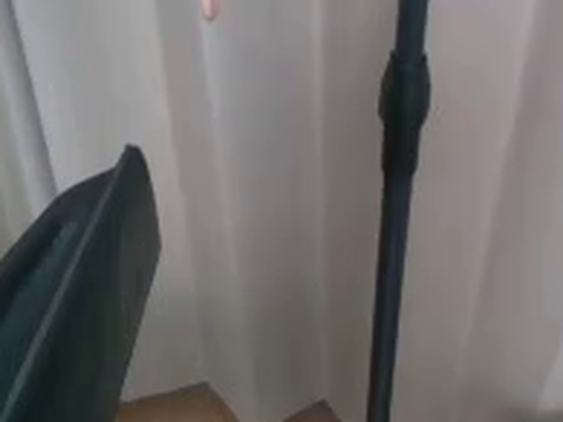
foreground pick, the spot at (506,354) vs the spot at (440,183): the spot at (440,183)
est. distance the spot at (506,354) to the spot at (44,174): 61.3 cm
estimated depth of the spot at (500,154): 103.1 cm
nearest to cam (the spot at (512,186)|the spot at (521,391)): the spot at (512,186)
the spot at (12,145) camera range: 108.9 cm
distance from camera to the spot at (44,174): 112.1 cm
